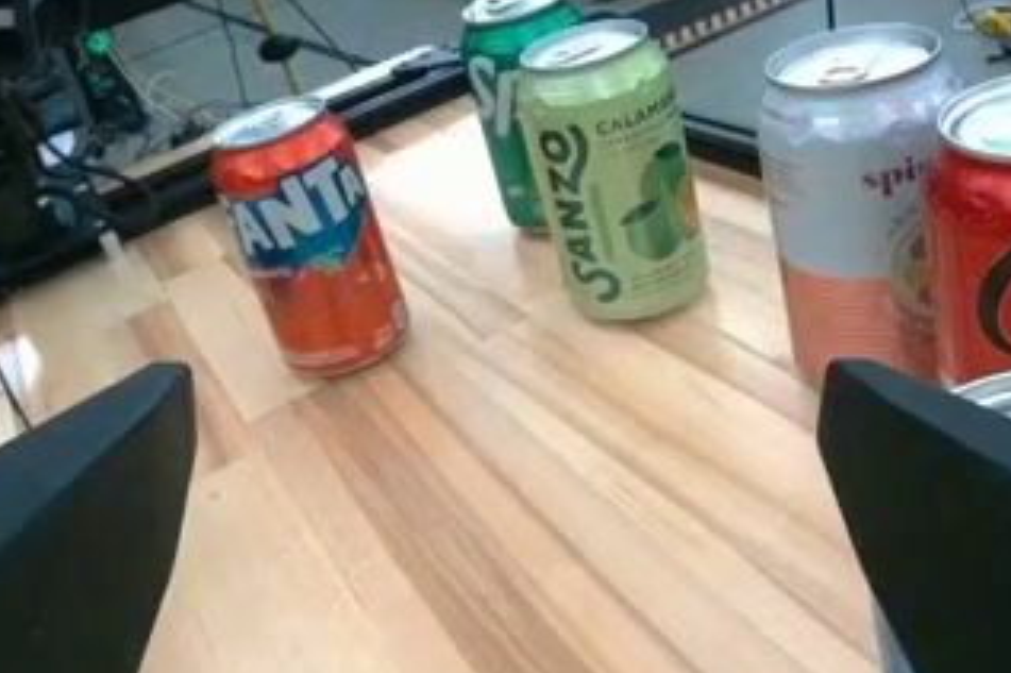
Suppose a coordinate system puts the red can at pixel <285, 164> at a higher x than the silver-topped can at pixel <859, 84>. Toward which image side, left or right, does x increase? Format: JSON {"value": "left"}
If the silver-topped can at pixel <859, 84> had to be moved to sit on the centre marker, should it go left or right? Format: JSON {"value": "left"}
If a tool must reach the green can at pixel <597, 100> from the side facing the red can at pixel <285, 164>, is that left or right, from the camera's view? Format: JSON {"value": "left"}
